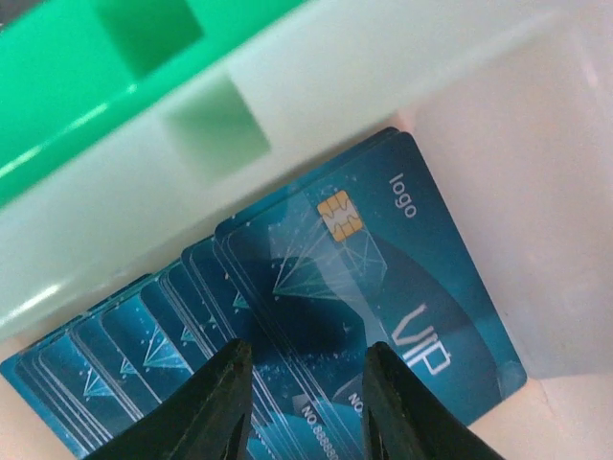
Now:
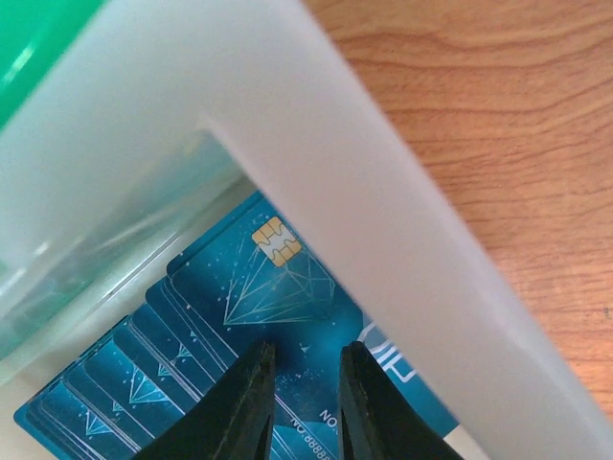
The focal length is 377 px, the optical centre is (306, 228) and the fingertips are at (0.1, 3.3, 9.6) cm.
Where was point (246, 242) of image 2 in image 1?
[311, 212]
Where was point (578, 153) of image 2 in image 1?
out of view
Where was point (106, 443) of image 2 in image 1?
[104, 406]
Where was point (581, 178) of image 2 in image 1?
out of view
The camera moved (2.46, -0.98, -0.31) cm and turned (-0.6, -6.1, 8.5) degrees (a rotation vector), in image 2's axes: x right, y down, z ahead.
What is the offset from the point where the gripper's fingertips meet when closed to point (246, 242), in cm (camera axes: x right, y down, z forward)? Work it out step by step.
Same point in image 1: (311, 212)
Lens distortion: small
Corrected for the turn = (311, 212) rotated by (0.6, 6.1, -8.5) degrees = (348, 204)
Parallax in x = 348 - 246 = 102 px
Pixels from centre = 348 - 306 = 42 px
Depth = (focal length * move right - pixels from centre * move ahead) / parallax = (377 * 2.46 - 42 * (-0.31)) / 102 = (927.42 - (-13.02)) / 102 = 940.44 / 102 = 9.2 cm
Right of the camera = (x - centre x) * depth / focal length = (246 - 306) * 9.2 / 377 = -1.5 cm
Down from the camera = (y - centre y) * depth / focal length = (242 - 228) * 9.2 / 377 = 0.3 cm
From the fingertips = (right, down, depth) - fingertips = (-1.5, 0.3, 9.2) - (0.1, 3.3, 9.6) = (-1.6, -3.0, -0.4) cm
Between the fingers? no
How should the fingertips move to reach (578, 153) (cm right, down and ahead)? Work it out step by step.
Same point in image 1: out of view, so can't triangulate
Estimated depth: about 9.6 cm
Right of the camera = (x - centre x) * depth / focal length = (578 - 306) * 9.6 / 377 = 6.9 cm
Down from the camera = (y - centre y) * depth / focal length = (153 - 228) * 9.6 / 377 = -1.9 cm
From the fingertips = (right, down, depth) - fingertips = (6.9, -1.9, 9.6) - (0.1, 3.3, 9.6) = (6.8, -5.2, 0.0) cm
Between the fingers? no
